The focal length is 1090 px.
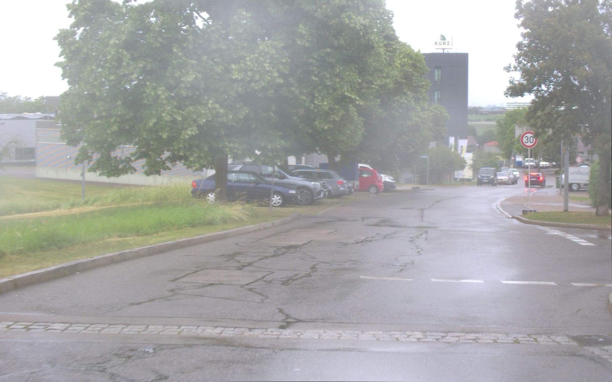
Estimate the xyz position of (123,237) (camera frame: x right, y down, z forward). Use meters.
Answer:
(-3.24, 0.90, 19.64)

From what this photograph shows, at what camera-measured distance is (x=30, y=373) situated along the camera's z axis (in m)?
8.04

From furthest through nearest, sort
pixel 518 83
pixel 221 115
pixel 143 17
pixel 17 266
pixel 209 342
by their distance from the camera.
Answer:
pixel 518 83 > pixel 143 17 > pixel 221 115 > pixel 17 266 > pixel 209 342

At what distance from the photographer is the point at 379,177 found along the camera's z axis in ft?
214

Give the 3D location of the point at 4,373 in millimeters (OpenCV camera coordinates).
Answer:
(-2184, 1355, 7973)

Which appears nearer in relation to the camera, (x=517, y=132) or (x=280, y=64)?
(x=280, y=64)

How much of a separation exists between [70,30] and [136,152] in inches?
157

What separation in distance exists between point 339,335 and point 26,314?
10.4ft

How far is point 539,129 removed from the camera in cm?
3852

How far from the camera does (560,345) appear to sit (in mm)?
9903

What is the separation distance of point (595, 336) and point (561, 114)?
24757 mm

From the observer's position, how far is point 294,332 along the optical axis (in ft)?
34.0

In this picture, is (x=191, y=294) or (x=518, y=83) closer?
(x=191, y=294)

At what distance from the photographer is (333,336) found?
1008 centimetres

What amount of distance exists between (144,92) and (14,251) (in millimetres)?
14541

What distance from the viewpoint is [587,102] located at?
102 feet

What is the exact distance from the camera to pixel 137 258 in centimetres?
1654

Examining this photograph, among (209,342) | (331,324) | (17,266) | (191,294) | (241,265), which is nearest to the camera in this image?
(209,342)

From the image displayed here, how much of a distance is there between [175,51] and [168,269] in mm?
16012

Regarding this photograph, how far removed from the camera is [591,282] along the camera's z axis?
15845mm

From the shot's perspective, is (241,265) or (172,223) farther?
(172,223)

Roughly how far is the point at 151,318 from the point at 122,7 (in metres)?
23.0

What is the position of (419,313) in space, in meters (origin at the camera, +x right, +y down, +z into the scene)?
(1.26, 1.37, 11.89)
